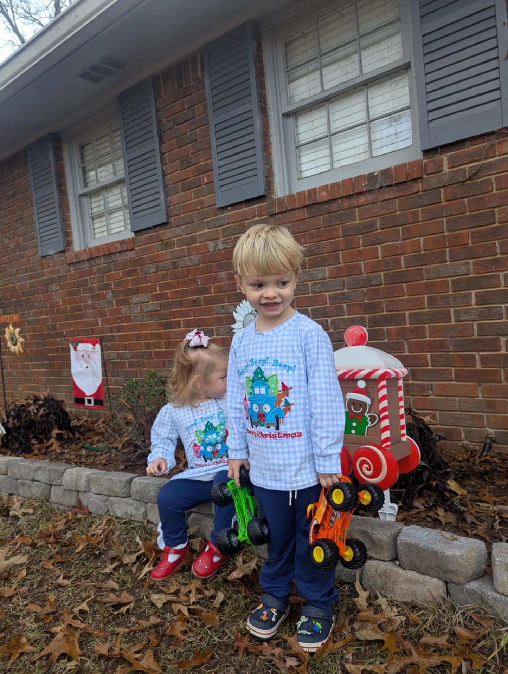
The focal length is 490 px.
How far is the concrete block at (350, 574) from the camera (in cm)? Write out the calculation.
Edge pixels: (335, 571), (361, 577)
Real size ≈ 12.6 cm
Size in the image = √((361 - 335)² + (577 - 571)²) = 27 px
Depth = focal length · real size / size in the image = 490 · 12.6 / 27 = 228.7 cm
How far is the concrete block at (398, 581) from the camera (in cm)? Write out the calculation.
Edge pixels: (363, 567), (446, 597)
Real size ≈ 38.2 cm
Size in the image = √((446 - 363)² + (597 - 567)²) = 88 px
Depth = focal length · real size / size in the image = 490 · 38.2 / 88 = 212.7 cm
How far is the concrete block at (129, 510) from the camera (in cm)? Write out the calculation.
Edge pixels: (107, 505), (146, 511)
Real size ≈ 26.6 cm
Size in the image = √((146 - 107)² + (511 - 505)²) = 39 px
Depth = focal length · real size / size in the image = 490 · 26.6 / 39 = 334.2 cm
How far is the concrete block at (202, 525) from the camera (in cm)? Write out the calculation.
Edge pixels: (207, 514), (207, 541)
Real size ≈ 15.5 cm
Size in the image = 541 - 514 = 27 px
Depth = focal length · real size / size in the image = 490 · 15.5 / 27 = 281.3 cm
